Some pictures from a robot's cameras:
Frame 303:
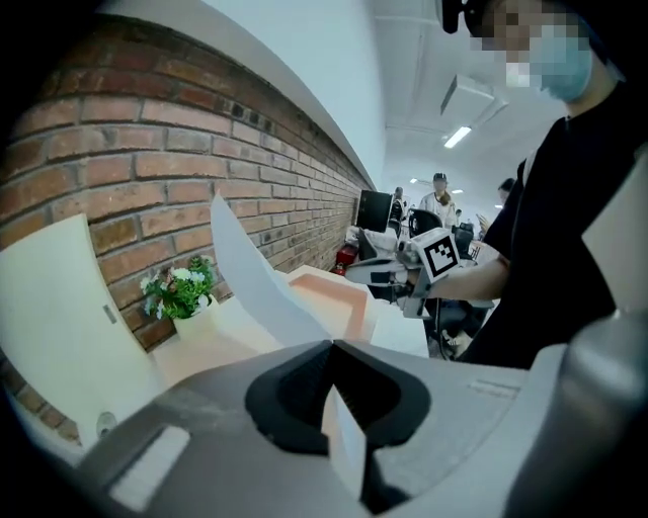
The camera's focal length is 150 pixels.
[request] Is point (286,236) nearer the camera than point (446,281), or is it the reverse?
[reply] point (446,281)
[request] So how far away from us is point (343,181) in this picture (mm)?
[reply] 1303mm
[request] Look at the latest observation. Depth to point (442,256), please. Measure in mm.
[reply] 206mm
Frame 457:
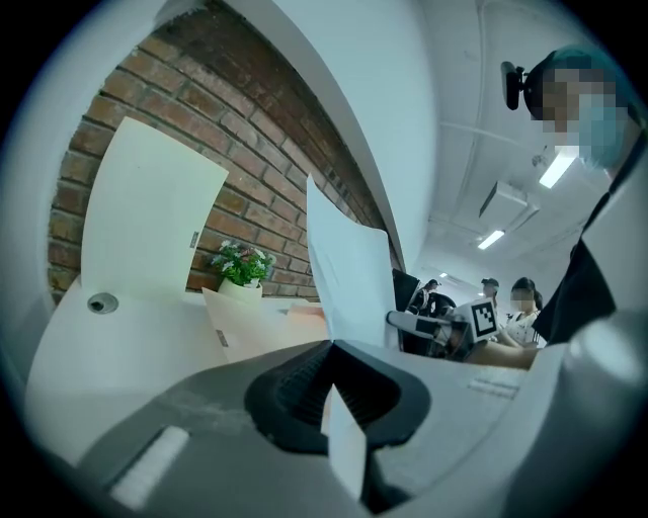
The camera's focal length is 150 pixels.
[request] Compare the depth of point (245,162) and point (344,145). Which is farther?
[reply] point (344,145)
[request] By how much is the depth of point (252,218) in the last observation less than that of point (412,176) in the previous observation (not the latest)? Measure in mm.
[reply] 3095mm
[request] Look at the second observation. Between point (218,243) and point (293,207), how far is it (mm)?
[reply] 274mm
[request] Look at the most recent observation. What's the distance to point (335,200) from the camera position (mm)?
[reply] 677mm
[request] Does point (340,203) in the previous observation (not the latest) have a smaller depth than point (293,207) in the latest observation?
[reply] no
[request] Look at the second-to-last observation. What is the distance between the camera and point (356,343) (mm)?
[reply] 100mm
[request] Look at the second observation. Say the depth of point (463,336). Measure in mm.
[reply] 176mm
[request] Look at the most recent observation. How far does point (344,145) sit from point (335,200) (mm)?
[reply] 254mm
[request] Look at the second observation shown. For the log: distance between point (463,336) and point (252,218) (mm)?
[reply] 553mm
